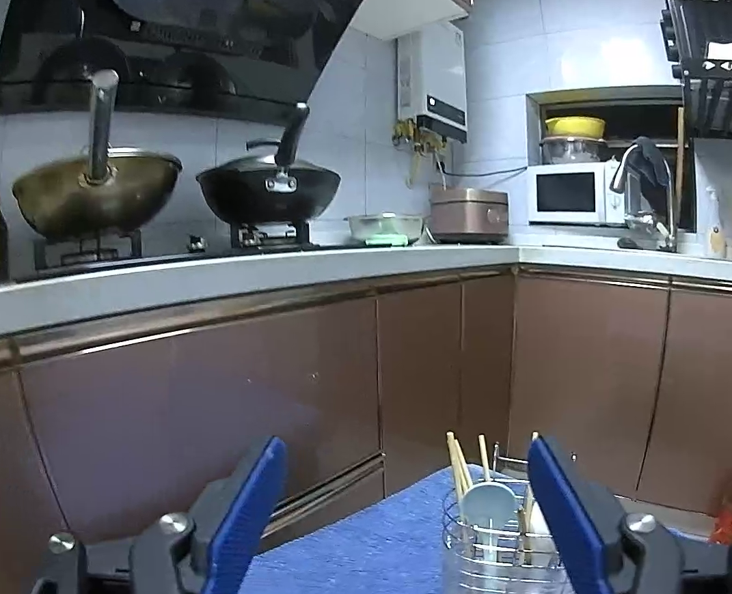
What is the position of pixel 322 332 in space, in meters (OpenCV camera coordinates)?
(-0.068, 0.054, 0.650)

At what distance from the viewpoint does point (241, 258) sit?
0.530 metres

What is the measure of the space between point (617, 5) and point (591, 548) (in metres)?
2.031

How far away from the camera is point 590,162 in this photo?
1.430 m

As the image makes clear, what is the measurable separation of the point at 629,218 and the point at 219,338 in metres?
1.435

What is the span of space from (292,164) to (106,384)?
52.8 cm

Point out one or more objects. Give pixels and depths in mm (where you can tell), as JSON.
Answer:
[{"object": "clear utensil holder", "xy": [510, 577]}, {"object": "white counter", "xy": [209, 291], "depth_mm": 497}, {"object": "light blue spoon", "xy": [487, 502], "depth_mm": 325}]

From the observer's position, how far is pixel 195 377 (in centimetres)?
49.3

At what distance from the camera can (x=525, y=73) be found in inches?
62.33

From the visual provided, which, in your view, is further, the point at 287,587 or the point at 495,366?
the point at 495,366

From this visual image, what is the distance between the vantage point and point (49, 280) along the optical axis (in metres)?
0.351

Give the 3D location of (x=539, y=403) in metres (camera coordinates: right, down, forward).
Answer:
(0.522, 0.321, 1.162)

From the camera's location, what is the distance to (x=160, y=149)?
0.962 metres

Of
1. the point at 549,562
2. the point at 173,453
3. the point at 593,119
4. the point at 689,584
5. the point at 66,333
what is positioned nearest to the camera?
the point at 689,584

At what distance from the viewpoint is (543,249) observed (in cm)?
110.2

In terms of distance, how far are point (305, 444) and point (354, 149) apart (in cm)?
112.0

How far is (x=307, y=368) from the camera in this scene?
0.632m

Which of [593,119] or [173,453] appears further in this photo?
[593,119]
